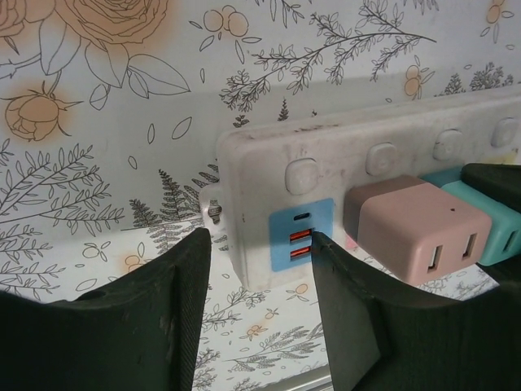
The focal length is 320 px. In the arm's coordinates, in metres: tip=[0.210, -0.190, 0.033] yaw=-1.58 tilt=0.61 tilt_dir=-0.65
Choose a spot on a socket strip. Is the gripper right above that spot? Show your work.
Socket strip: at (342, 147)
Spot straight below the gripper: (260, 236)
Error right in the image: about 0.037 m
Error up in the image: about 0.040 m
Image right, in the arm's axes = (cos(yaw), sin(yaw)) = (cos(-1.58), sin(-1.58)) = (-0.009, -1.000)
Image up, in the arm's axes = (-sin(yaw), cos(yaw)) = (1.000, -0.009)
Move = error right * image right + error up * image up = 0.037 * (-0.009, -1.000) + 0.040 * (1.000, -0.009) = (0.040, -0.037) m
Goal = tip + move = (0.210, -0.190) + (0.040, -0.037) = (0.250, -0.227) m
Distance to move = sqrt(0.040^2 + (-0.037)^2) = 0.054 m
Lined up (within 0.02 m)? 0.054 >= 0.02, so no
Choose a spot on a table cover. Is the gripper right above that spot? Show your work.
Table cover: at (98, 163)
Spot straight below the gripper: (260, 236)
Error right in the image: about -0.064 m
Error up in the image: about 0.035 m
Image right, in the arm's axes = (cos(yaw), sin(yaw)) = (cos(-1.58), sin(-1.58)) = (-0.009, -1.000)
Image up, in the arm's axes = (-sin(yaw), cos(yaw)) = (1.000, -0.009)
Move = error right * image right + error up * image up = -0.064 * (-0.009, -1.000) + 0.035 * (1.000, -0.009) = (0.036, 0.064) m
Goal = tip + move = (0.210, -0.190) + (0.036, 0.064) = (0.246, -0.126) m
Distance to move = sqrt(0.036^2 + 0.064^2) = 0.073 m
Lined up (within 0.02 m)? 0.073 >= 0.02, so no
